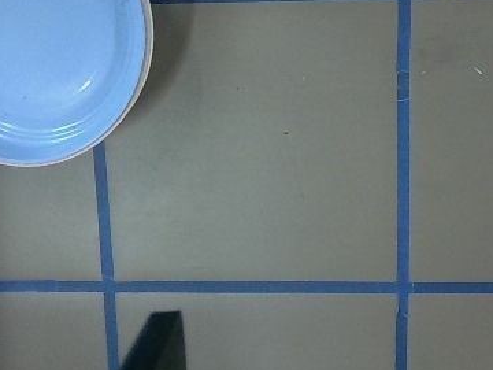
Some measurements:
(1) Compute the displacement from the fingertips to the blue plate at (21, 11) in the end-effector frame. In cm, please.
Solution: 25.3 cm left, 8.4 cm up and 34.9 cm forward, relative to the hand.
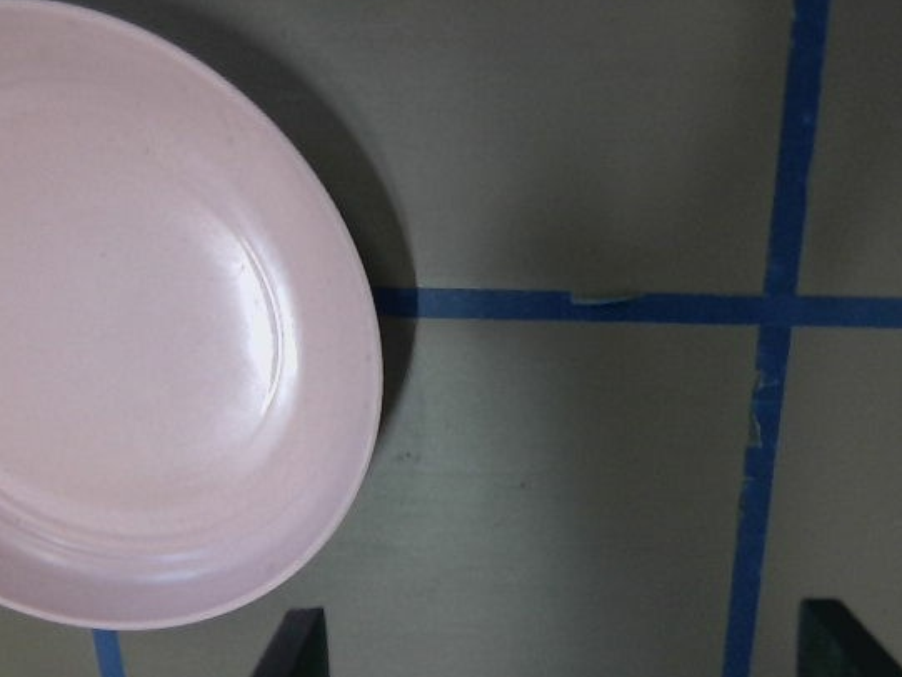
(2) Compute the displacement from the fingertips to the pink plate at (172, 366) in the end-effector frame. In cm, please.
Solution: 12.2 cm left, 3.9 cm up and 10.3 cm forward, relative to the hand.
